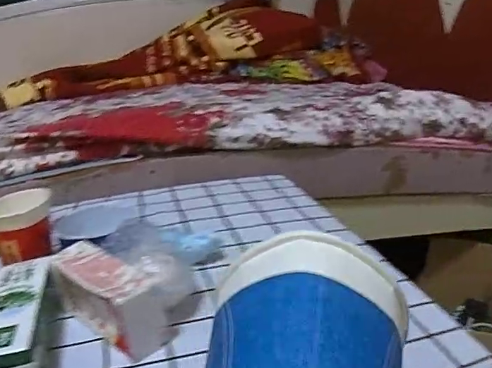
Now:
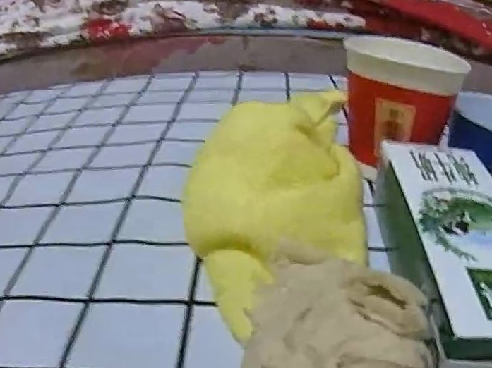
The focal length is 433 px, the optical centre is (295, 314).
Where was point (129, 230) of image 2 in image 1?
out of view
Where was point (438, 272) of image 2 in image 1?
out of view
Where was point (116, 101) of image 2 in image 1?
out of view
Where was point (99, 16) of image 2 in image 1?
out of view
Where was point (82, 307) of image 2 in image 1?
out of view
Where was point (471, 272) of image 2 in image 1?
out of view
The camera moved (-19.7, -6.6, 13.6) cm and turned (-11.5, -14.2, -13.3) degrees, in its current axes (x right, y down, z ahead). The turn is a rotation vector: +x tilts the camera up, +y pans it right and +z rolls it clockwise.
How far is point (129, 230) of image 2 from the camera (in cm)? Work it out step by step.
In image 1: out of view, so can't triangulate
Estimated depth ≈ 20.2 cm
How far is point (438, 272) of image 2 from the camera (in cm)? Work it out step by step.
In image 1: out of view, so can't triangulate
Estimated depth ≈ 13.8 cm
